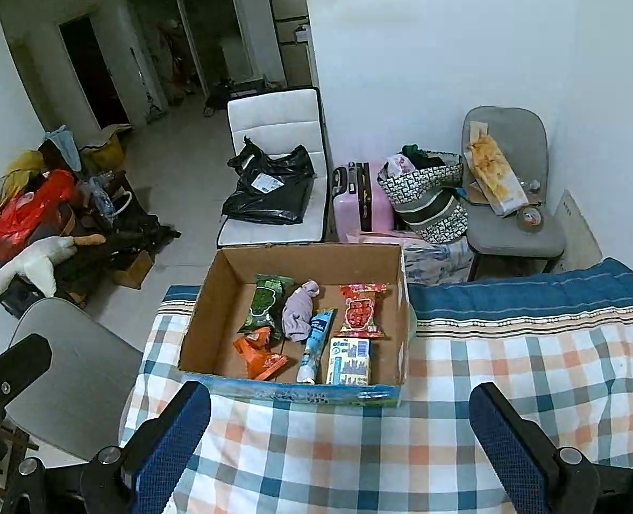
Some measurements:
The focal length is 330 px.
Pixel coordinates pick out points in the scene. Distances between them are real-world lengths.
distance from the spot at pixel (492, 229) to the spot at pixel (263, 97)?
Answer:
Just about 99.4 cm.
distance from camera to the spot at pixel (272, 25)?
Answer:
296.0 cm or so.
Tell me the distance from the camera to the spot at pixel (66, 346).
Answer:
About 65.6 cm.
